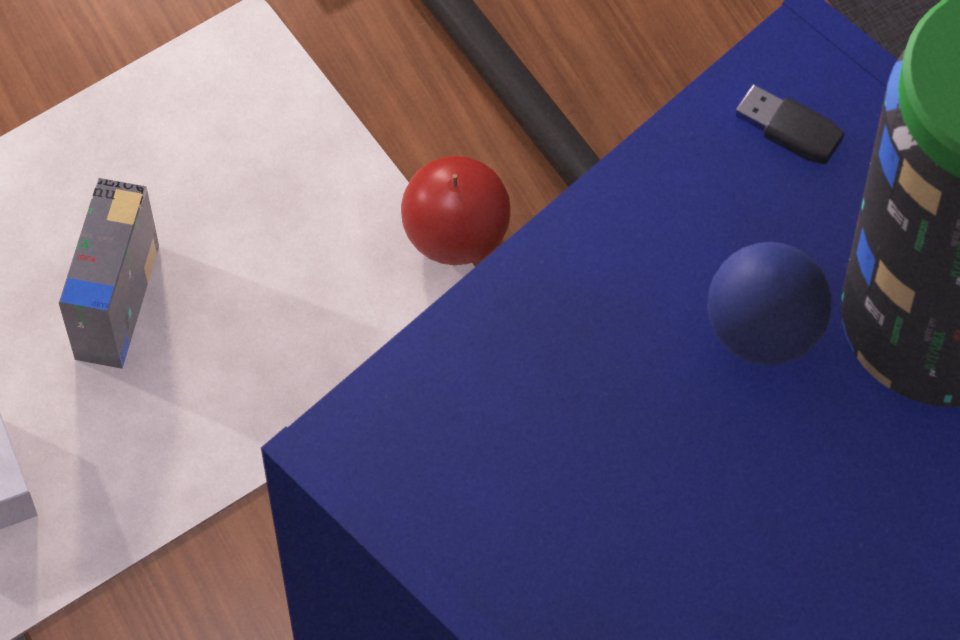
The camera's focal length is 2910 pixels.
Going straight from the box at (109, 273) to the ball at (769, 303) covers 0.75 m.
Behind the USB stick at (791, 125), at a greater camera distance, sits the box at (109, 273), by 0.62 m.
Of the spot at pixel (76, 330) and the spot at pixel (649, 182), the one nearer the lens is the spot at pixel (649, 182).
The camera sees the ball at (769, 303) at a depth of 0.92 m.
